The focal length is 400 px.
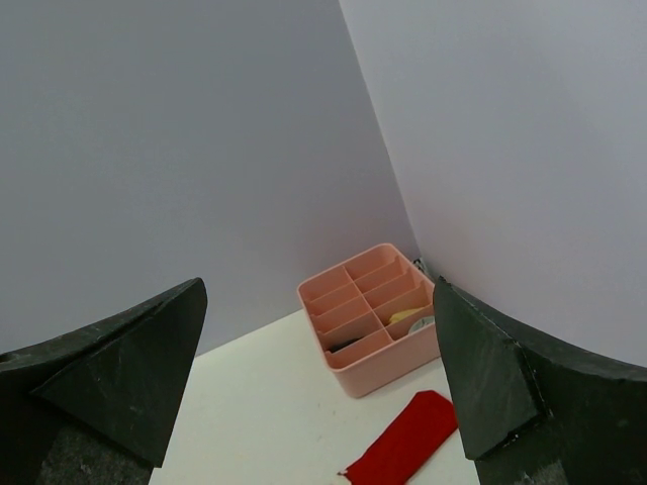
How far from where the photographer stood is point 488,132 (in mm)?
428

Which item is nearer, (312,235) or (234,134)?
(234,134)

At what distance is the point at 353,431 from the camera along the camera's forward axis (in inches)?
23.85

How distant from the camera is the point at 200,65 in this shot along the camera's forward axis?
0.69 m

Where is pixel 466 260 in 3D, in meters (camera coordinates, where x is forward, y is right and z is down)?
(0.661, 0.224, 0.033)

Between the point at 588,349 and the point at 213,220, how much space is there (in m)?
0.67

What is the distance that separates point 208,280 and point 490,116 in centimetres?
66.5

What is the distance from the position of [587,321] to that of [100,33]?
0.79m

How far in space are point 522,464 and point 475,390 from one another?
26 millimetres

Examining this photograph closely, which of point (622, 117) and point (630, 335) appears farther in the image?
point (630, 335)

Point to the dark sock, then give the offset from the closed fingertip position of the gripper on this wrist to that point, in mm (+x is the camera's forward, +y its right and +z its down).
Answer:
(345, 345), offset (588, 30, 175)

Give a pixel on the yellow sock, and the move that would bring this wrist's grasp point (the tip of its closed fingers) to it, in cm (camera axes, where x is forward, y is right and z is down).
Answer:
(404, 315), offset (58.4, 14.0, 12.0)

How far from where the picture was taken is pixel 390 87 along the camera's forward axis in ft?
2.12

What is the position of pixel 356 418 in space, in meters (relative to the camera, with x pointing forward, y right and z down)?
(0.623, 0.039, 0.281)

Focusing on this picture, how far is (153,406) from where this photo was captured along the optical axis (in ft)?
0.35

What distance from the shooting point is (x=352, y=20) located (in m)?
0.68

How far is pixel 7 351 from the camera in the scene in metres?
0.83

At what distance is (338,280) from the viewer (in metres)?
0.89

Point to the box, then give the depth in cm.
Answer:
[374,369], 64.0 cm

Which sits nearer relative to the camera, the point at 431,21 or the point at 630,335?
the point at 630,335
